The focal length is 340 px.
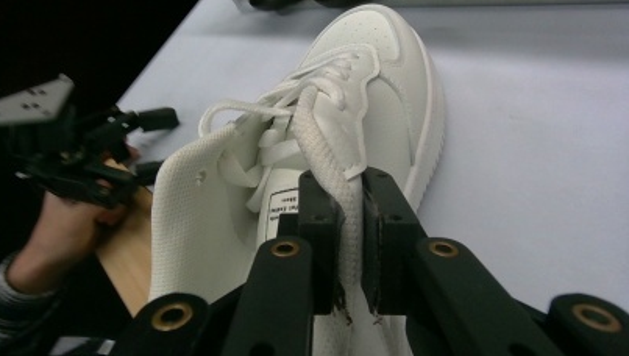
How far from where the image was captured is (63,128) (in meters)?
0.287

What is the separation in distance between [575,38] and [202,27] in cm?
44.8

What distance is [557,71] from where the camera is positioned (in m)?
0.189

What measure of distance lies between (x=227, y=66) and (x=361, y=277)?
1.174 ft

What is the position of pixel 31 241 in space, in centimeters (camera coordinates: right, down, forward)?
(-28.9, 6.5, 34.4)

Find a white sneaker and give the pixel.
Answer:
[358,105]

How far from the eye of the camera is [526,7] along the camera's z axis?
0.721ft

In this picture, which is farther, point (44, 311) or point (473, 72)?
point (44, 311)

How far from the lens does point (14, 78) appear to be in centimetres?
83.4

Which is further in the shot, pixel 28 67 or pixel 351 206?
pixel 28 67

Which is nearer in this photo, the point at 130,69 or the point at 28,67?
the point at 28,67

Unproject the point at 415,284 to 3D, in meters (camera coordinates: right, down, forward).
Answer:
(0.021, 0.022, 0.070)

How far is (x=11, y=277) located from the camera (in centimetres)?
35.0

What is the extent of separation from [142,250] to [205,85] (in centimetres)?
19.6

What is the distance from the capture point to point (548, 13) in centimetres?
20.9

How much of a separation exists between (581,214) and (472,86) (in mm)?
98

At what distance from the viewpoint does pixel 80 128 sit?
1.079ft

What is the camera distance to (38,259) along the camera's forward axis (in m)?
0.342
